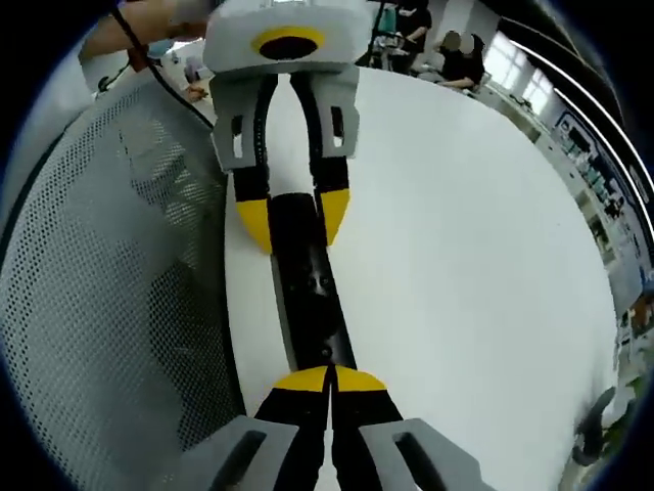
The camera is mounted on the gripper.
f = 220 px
### Is the spot at pixel (247, 313) nearer the camera than the spot at pixel (424, 241) is? Reply YES or NO.
YES

### How far does the spot at pixel (347, 306) sit from the spot at pixel (271, 326)? Give it in centimeters.
About 5.9 cm, straight-line.

### Is it the spot at pixel (434, 94) or the spot at pixel (346, 96) that's closer to the camera?
The spot at pixel (346, 96) is nearer the lens.

### Compared to the spot at pixel (271, 326), how much farther from the lens is the spot at pixel (367, 241)? Give it in centimeters.
Around 3.9 cm, I think.

### How far is the spot at pixel (247, 313) away from the spot at pixel (424, 241)? Give it in centimeters.
About 16.8 cm.

### need distance the spot at pixel (346, 96) to the spot at pixel (367, 241)
Give it in centimeters.
12.0 cm or so.

### What distance separates the spot at pixel (347, 306) from the camera? Give it in centimeters.
It's about 16.0 cm away.

